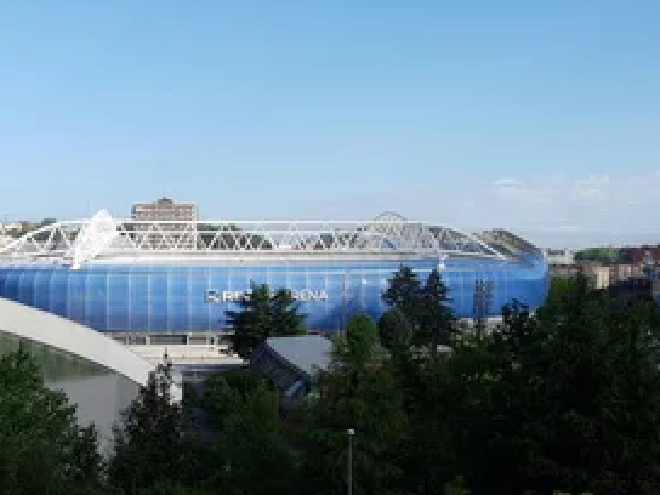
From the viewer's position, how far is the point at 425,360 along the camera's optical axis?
23.3m

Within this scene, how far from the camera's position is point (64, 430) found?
1746cm

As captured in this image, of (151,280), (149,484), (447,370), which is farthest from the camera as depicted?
(151,280)

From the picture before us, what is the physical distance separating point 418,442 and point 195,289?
5927 centimetres

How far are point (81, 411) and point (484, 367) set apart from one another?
11.3m

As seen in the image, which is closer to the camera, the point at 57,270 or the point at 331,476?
the point at 331,476

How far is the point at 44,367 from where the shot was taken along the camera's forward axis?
25.0 metres

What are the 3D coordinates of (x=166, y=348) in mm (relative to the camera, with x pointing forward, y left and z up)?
(74297, 12622, -7850)

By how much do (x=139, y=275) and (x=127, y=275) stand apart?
92 cm

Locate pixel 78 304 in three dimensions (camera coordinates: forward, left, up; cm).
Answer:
(7461, 1931, -443)

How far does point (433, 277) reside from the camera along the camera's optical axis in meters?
68.9

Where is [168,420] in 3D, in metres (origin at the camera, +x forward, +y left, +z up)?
(20.39, 3.42, -3.71)

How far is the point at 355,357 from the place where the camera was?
18831 mm

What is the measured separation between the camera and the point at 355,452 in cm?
1707

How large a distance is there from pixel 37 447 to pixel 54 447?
1.02 meters

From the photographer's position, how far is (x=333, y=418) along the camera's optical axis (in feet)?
58.0

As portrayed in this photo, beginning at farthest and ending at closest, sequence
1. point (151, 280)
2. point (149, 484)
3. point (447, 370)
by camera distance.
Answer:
point (151, 280) > point (447, 370) > point (149, 484)

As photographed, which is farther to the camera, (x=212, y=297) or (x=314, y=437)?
(x=212, y=297)

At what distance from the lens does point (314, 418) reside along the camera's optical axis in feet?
60.2

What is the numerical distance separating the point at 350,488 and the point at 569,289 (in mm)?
6099

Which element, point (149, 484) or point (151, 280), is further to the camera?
point (151, 280)

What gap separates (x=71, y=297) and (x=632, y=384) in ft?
210

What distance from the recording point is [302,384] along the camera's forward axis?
3675 centimetres
